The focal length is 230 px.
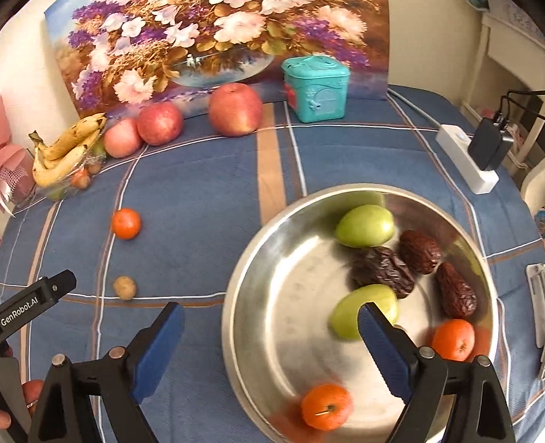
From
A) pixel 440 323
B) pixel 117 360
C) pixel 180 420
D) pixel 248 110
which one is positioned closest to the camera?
pixel 117 360

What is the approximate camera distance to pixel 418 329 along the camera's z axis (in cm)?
14.7

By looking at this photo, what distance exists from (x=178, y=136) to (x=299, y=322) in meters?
0.311

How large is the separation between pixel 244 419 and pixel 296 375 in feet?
0.182

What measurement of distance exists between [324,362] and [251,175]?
0.192m

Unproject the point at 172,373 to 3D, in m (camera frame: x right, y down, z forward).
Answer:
(-0.084, 0.125, 0.147)

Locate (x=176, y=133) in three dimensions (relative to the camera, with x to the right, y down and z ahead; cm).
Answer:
(-14.4, -13.7, 31.1)

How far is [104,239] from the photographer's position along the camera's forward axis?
23.1 cm

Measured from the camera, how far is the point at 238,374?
0.121 m

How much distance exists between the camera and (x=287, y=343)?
156 millimetres

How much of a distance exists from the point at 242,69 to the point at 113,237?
0.300 metres

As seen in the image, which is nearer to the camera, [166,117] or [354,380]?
[354,380]

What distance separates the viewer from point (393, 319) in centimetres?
12.6

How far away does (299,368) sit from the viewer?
14.4 cm

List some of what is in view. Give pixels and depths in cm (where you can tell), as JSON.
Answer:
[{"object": "steel bowl", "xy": [297, 277], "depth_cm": 18.4}, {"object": "power strip", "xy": [465, 161]}, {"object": "small brown fruit", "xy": [124, 288], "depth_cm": 17.7}]

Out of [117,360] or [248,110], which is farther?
[248,110]

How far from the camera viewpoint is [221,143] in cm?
28.6

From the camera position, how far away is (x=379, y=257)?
0.152m
